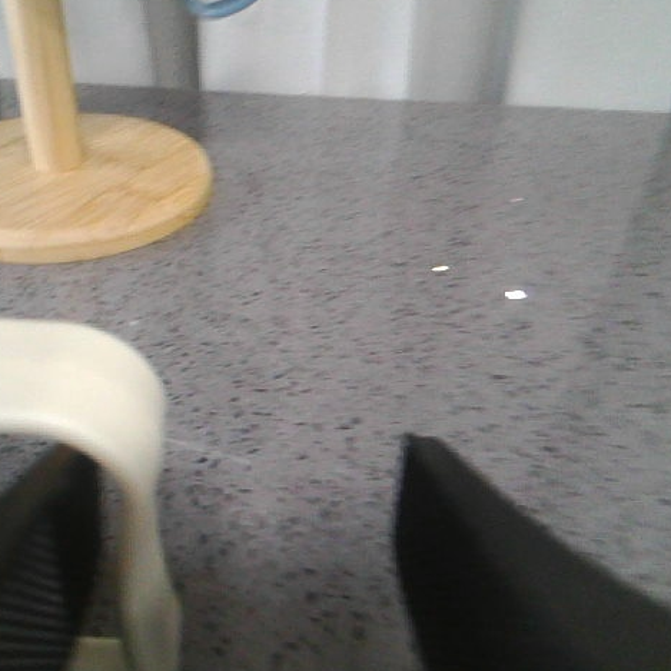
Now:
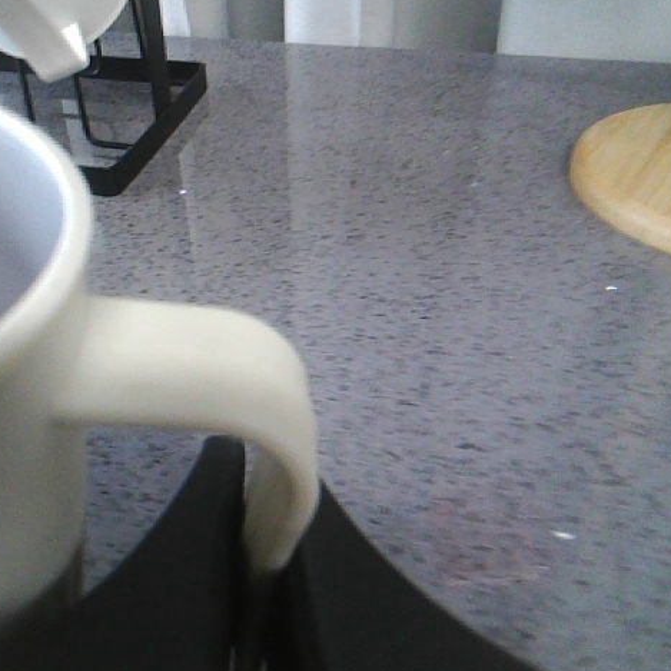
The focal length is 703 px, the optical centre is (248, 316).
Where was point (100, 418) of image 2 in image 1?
moved
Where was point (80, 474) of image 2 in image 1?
moved
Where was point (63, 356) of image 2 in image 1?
moved
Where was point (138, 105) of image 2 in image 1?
out of view
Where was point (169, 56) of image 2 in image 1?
out of view
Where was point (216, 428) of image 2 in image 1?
moved
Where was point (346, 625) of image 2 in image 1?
on the gripper
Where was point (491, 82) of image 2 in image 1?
out of view
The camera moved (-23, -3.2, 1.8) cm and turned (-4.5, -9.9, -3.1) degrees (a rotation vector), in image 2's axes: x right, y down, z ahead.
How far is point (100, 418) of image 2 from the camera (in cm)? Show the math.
Same point in image 1: it moved, so can't triangulate
Depth by eye ≈ 6.7 cm
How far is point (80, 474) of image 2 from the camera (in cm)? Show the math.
Same point in image 1: it moved, so can't triangulate
Depth by eye ≈ 8.4 cm
